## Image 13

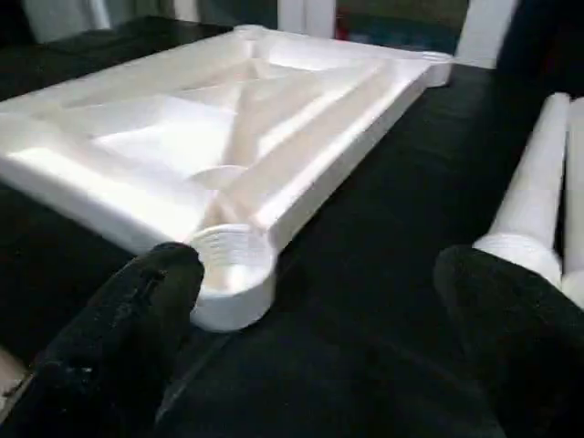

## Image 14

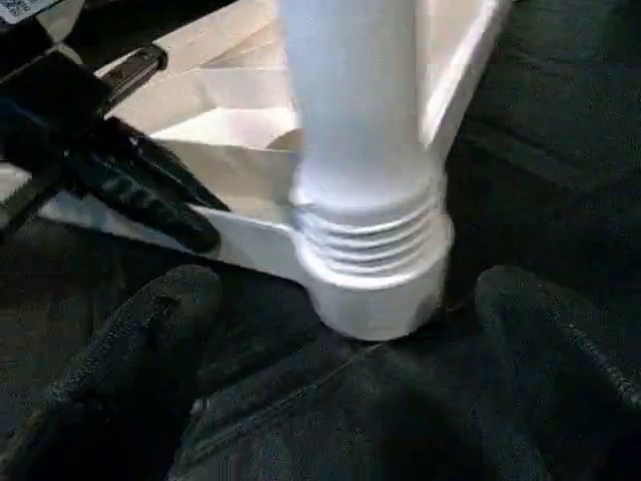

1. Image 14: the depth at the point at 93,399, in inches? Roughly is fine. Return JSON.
{"value_in": 2}
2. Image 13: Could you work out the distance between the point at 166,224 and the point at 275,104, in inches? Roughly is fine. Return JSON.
{"value_in": 11}
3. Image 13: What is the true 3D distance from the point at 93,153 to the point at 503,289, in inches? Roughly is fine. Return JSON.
{"value_in": 13}
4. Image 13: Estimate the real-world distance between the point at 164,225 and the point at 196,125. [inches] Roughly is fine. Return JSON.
{"value_in": 9}
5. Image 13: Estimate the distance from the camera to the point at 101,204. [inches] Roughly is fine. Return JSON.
{"value_in": 11}
